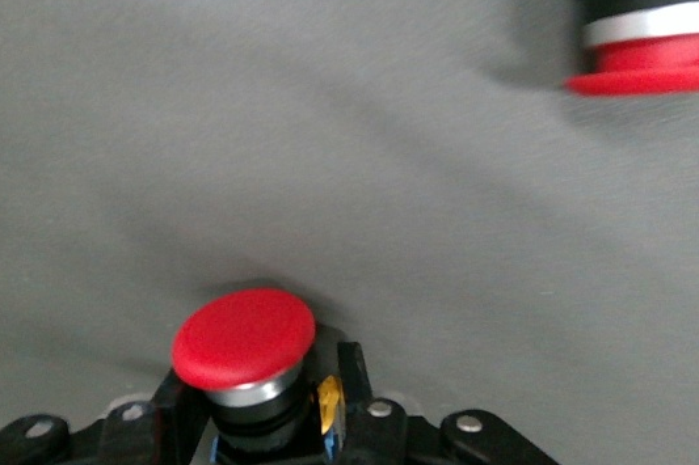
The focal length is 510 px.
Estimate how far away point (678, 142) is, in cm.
13.8
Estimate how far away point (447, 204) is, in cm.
14.5
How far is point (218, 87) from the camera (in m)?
0.14
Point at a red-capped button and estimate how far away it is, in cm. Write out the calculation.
Pixel: (247, 335)
Endpoints: (172, 355), (313, 321)
Size in pixels = sqrt((313 - 172)^2 + (355 - 321)^2) = 145 px
Actual size: about 3.8 cm
Distance = focal length * actual size / size in pixels = 510 * 3.8 / 145 = 13.4 cm
